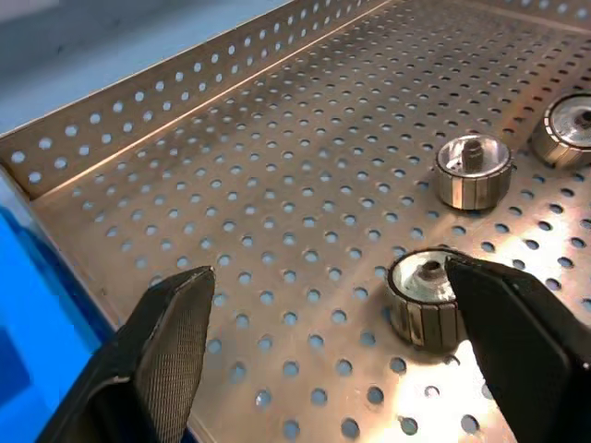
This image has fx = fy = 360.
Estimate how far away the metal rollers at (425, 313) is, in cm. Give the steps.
Real size ≈ 4.4 cm
Endpoints: (419, 250), (429, 350)
Size in pixels = √((429 − 419)² + (350 − 250)²) = 100 px
Depth = focal length × real size ÷ size in pixels = 360 × 4.4 ÷ 100 = 15.8 cm
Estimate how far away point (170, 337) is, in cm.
7.2
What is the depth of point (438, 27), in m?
0.338
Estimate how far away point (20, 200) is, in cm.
19.6
